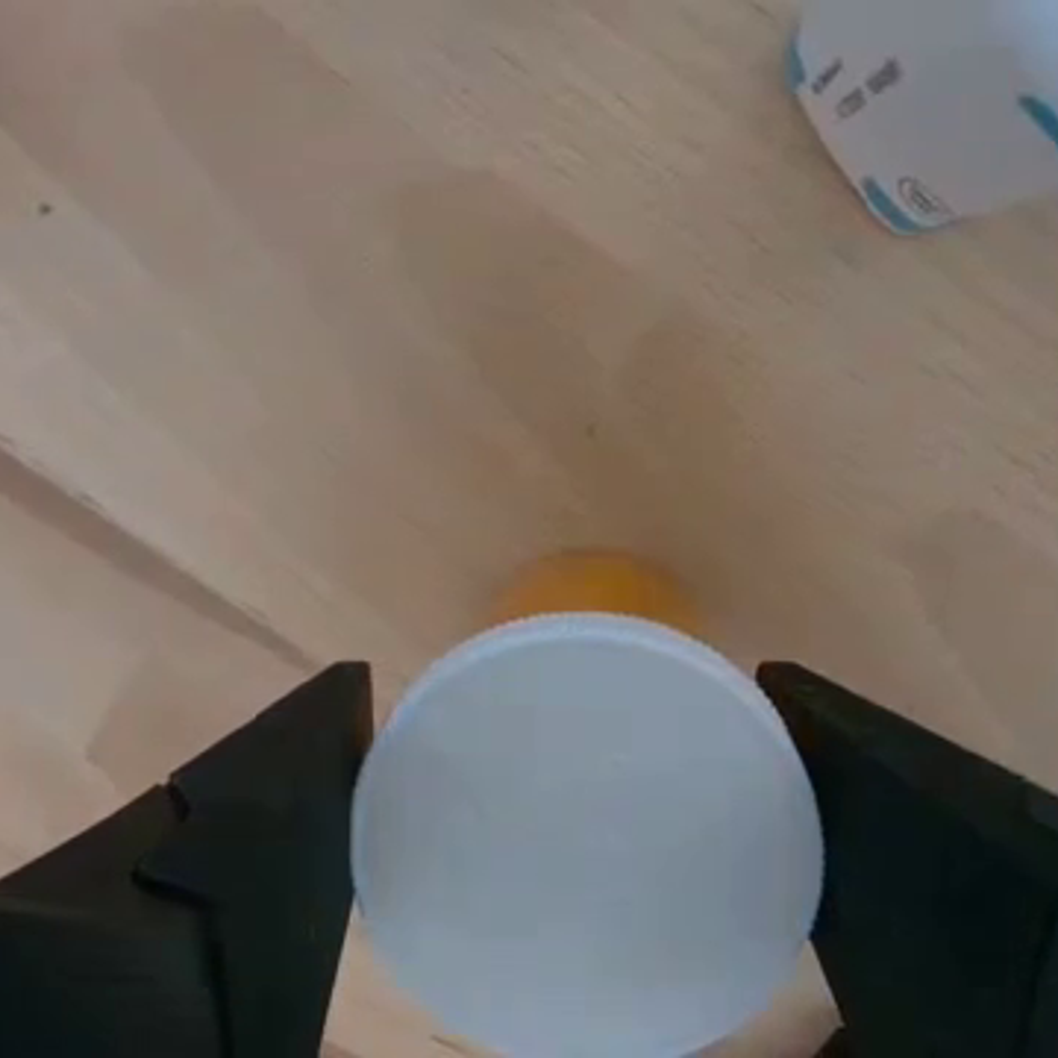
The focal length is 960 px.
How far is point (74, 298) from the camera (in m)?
0.151
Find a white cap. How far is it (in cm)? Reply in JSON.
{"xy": [592, 839], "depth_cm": 8.6}
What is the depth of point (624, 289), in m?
0.144
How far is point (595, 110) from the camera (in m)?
0.140
